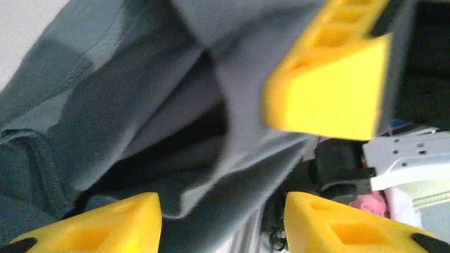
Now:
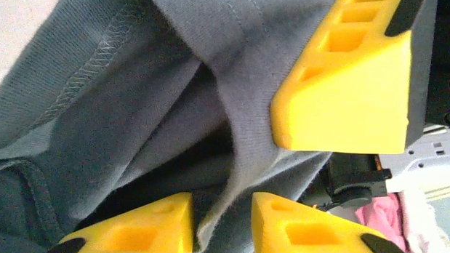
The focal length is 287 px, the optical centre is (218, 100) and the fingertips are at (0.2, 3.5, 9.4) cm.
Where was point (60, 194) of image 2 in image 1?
[66, 165]
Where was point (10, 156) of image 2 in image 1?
[20, 127]
